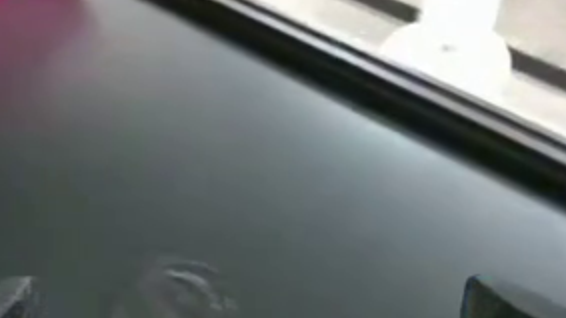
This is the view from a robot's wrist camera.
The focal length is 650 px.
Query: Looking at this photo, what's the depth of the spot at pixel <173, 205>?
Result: 36.1 cm
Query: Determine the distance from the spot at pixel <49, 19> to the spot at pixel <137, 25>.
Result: 7.0 cm
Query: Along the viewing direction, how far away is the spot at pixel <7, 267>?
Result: 33.3 cm
